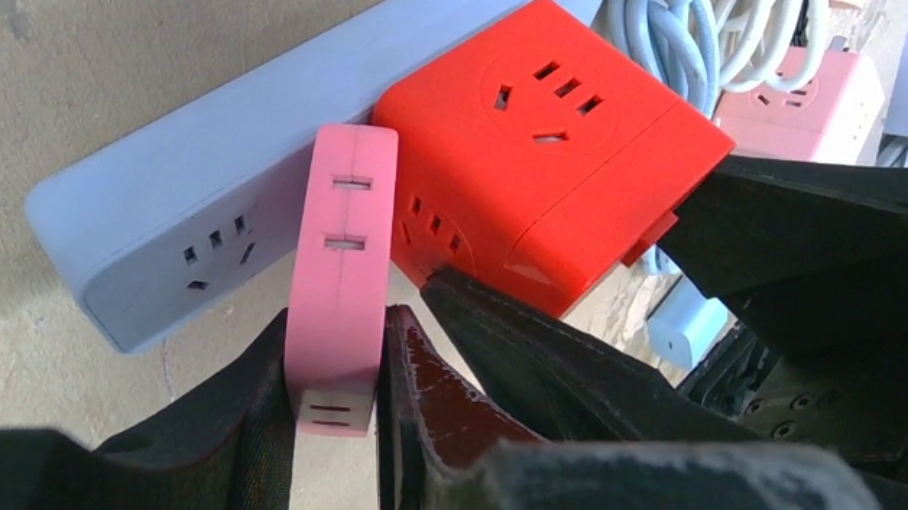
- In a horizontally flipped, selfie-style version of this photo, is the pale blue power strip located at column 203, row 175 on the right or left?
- Right
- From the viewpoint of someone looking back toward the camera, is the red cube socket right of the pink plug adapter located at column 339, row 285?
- No
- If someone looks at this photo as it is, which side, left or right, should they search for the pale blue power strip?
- Left
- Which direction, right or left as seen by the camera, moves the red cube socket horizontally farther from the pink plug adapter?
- Right
